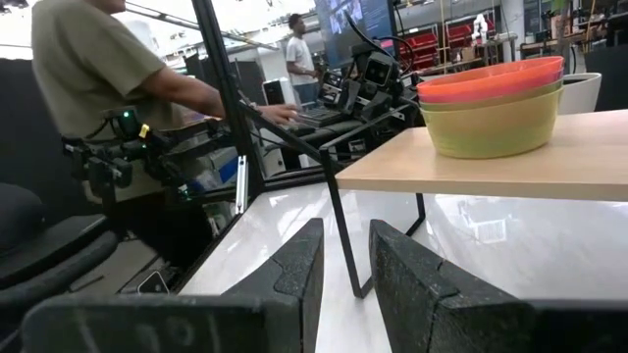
Estimate the straight-line distance from the gripper tips to the green bowl at x=433, y=107. Answer in cm. Roughly is fine. Say it as you would aloud.

Twenty-two centimetres

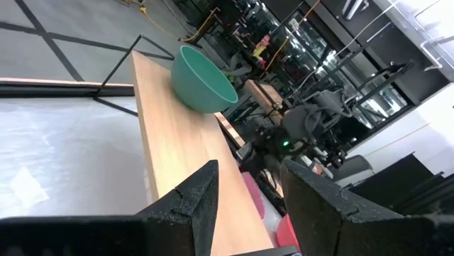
Estimate the straight-line distance from the gripper tips to the green bowl at x=203, y=89. Answer in cm. Roughly is fine. Say it as you would aloud.

Thirty-two centimetres

